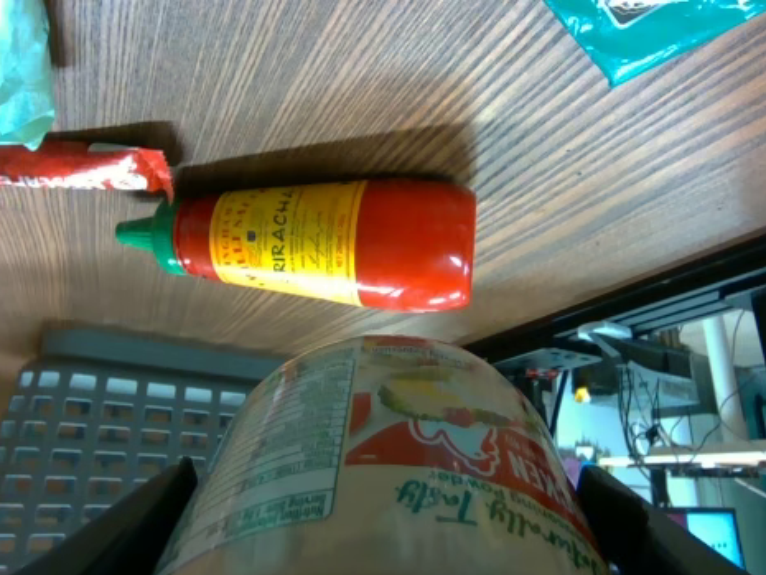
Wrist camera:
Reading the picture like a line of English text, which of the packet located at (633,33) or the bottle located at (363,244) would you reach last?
The packet.
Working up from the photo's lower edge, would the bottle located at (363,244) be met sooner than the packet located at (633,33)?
Yes.
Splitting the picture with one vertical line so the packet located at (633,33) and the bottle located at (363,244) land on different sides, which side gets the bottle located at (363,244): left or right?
Left.
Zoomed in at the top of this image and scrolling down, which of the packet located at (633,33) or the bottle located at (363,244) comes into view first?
The packet.
